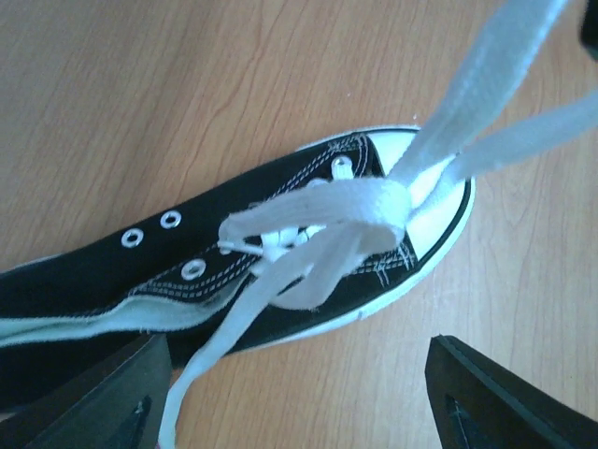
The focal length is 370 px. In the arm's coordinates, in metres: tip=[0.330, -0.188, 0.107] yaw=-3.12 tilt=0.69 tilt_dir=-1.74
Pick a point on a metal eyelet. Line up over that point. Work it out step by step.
Metal eyelet: pixel (132, 238)
Going straight down, the gripper lands at: (274, 340)
Gap right in the image ≈ -0.063 m
Gap up in the image ≈ 0.042 m
Image right, in the arm's axes = (cos(yaw), sin(yaw)) = (cos(-3.12), sin(-3.12)) = (-1.000, -0.022)
Image up, in the arm's axes = (-sin(yaw), cos(yaw)) = (0.022, -1.000)
Move = gap right × image right + gap up × image up = -0.063 × (-1.000, -0.022) + 0.042 × (0.022, -1.000) = (0.064, -0.041) m
New position = tip + move = (0.330, -0.188) + (0.064, -0.041) = (0.394, -0.229) m
Length of the move = √(0.064² + (-0.041)²) = 0.076 m
Lined up to begin with (within 0.02 m)? 0.076 ≥ 0.02, so no
